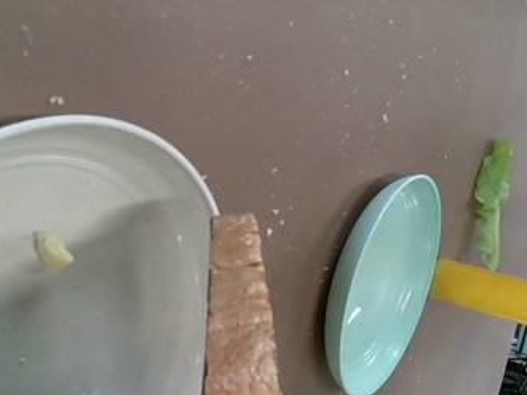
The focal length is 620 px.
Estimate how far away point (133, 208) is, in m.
0.265
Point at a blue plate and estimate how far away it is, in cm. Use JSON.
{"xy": [390, 253], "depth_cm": 55.8}
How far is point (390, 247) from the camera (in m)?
0.552
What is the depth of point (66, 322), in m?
0.254
